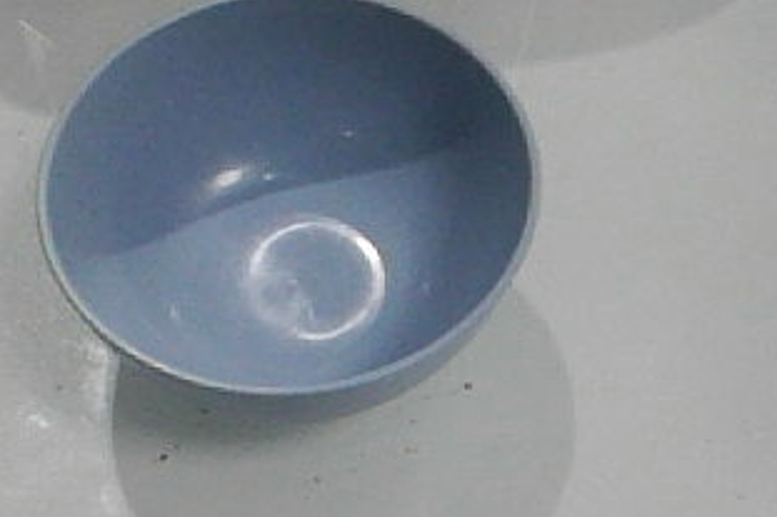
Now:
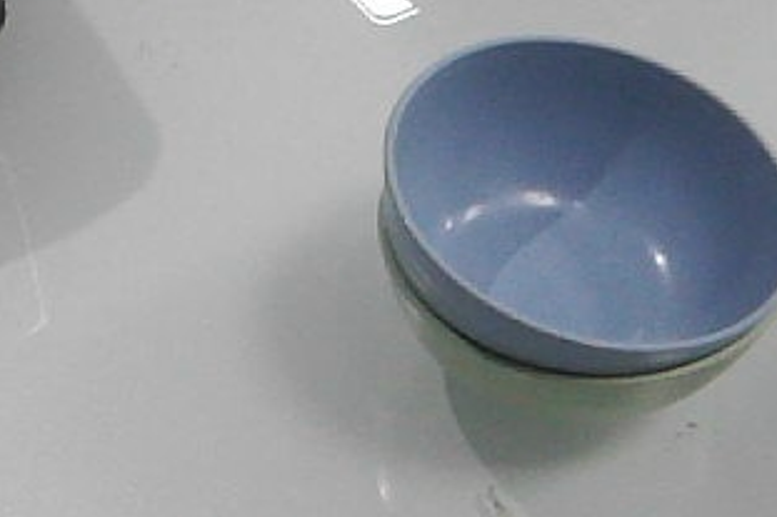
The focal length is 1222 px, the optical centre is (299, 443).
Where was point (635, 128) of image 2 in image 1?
out of view
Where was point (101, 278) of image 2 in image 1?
[632, 110]
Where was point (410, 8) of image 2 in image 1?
out of view
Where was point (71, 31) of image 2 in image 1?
out of view
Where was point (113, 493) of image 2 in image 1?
[589, 365]
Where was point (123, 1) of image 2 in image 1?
out of view
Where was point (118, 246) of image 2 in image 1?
[662, 78]
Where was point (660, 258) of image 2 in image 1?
out of view
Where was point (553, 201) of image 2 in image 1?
out of view
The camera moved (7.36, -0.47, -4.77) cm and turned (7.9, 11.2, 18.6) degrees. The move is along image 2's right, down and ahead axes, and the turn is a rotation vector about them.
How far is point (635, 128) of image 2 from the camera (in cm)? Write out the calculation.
Match in image 1: out of view, so can't triangulate
Depth ≈ 43.5 cm
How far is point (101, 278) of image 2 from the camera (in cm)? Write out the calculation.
Match in image 1: (632, 110)
Lens distortion: small
Without the rotation = (632, 110) rotated by (-7.9, -11.2, -18.6) degrees = (294, 243)
Parallax in x = 294 - 101 = 193 px
Pixels from centre = 294 - 299 = -5 px
Depth = (focal length * move right - pixels from centre * move ahead) / parallax = (1222 * 7.36 - (-5) * (-4.77)) / 193 = (8993.92 - 23.85) / 193 = 8970.07 / 193 = 46.5 cm
